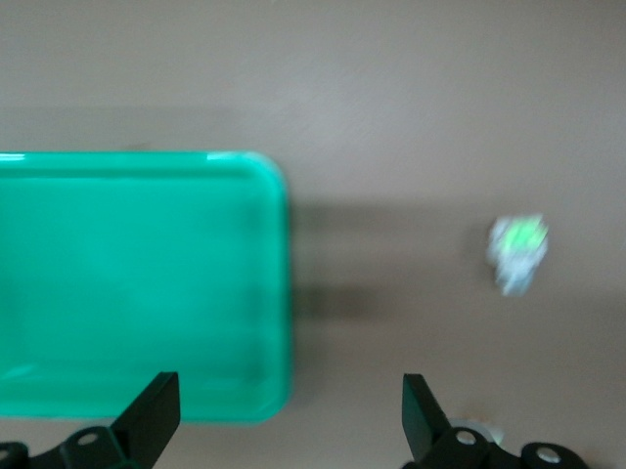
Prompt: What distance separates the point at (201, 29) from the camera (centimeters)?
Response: Around 33.3 cm.

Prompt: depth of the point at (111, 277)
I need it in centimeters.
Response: Around 38.6 cm.

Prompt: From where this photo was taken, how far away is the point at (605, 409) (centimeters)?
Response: Around 39.7 cm.

